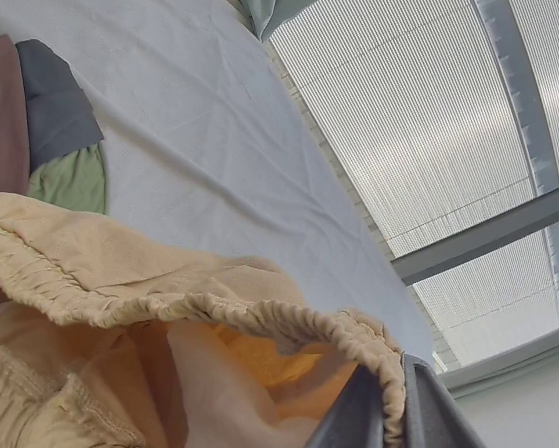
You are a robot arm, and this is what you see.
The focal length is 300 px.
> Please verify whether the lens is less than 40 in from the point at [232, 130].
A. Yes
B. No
A. Yes
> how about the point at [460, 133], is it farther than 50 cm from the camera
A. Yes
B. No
A. Yes
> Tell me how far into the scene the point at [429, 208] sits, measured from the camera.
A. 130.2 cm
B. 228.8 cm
A. 130.2 cm
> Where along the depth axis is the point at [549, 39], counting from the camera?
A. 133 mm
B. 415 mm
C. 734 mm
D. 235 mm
C. 734 mm
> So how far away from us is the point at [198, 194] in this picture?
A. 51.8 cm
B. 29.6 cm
A. 51.8 cm
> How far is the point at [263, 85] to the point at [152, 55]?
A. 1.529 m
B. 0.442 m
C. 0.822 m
B. 0.442 m
